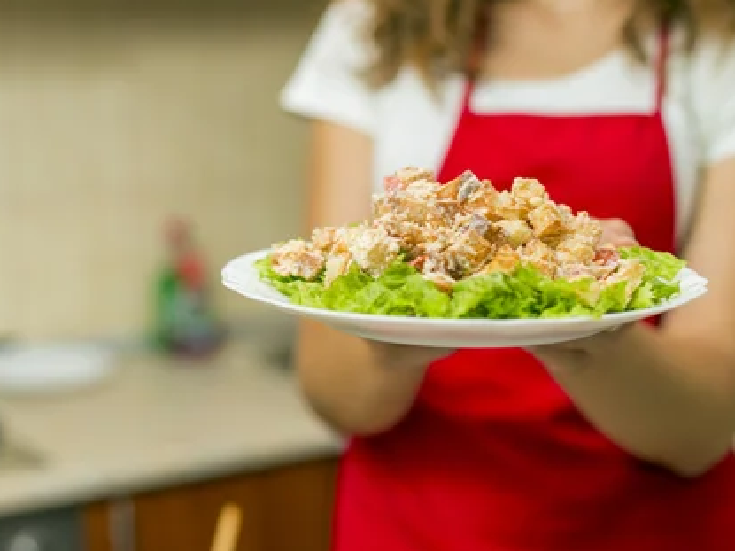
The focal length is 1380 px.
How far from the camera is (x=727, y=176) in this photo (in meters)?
1.19

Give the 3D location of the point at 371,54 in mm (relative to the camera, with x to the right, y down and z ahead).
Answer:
(4, -218, 1353)

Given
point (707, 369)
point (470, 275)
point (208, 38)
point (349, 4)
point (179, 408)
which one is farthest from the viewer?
point (208, 38)

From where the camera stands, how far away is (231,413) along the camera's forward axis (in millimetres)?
2014

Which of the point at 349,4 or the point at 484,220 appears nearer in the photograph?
the point at 484,220

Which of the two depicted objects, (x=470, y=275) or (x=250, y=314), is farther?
(x=250, y=314)

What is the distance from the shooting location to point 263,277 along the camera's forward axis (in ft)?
2.93

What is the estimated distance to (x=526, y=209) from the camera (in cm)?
88

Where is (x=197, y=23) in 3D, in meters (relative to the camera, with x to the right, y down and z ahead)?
(-0.30, -0.44, 2.39)

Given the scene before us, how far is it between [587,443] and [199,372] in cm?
111

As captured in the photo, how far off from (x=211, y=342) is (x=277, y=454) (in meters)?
0.51

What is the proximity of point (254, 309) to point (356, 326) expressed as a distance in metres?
1.73

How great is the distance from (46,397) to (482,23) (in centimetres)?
105

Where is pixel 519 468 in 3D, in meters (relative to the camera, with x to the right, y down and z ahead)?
(0.14, 0.17, 1.26)

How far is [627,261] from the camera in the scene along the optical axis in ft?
2.74

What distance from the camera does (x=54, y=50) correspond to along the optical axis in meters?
2.25

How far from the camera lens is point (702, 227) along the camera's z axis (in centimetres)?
118

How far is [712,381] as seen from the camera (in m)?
1.10

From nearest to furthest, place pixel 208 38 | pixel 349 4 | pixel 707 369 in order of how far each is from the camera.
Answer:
pixel 707 369 → pixel 349 4 → pixel 208 38

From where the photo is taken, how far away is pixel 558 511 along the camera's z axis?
49.3 inches

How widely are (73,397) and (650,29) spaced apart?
1.16m

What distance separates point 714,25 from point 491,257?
0.51 m
